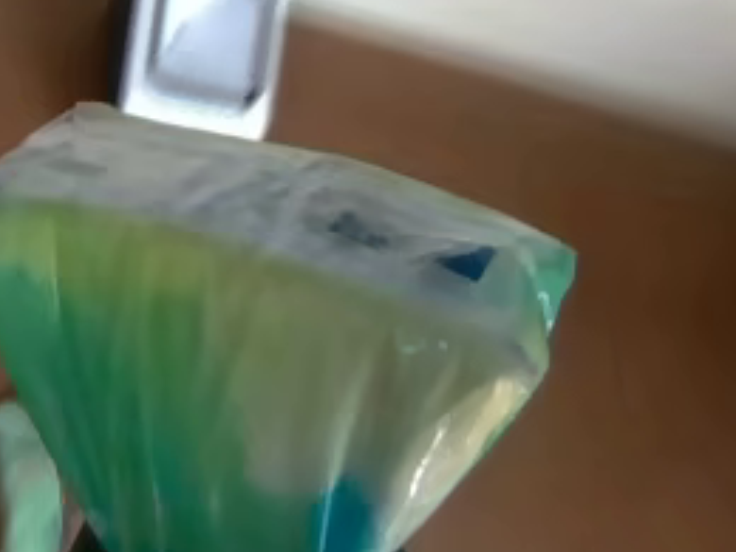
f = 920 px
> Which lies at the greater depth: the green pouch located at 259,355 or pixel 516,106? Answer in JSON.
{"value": "pixel 516,106"}
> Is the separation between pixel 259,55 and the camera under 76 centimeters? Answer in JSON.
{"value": true}
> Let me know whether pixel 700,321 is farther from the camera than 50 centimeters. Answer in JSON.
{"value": true}
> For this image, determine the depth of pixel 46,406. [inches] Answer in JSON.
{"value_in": 2.9}
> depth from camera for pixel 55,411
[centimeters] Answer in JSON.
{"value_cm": 7.3}
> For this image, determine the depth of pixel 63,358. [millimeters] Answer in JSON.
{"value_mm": 72}
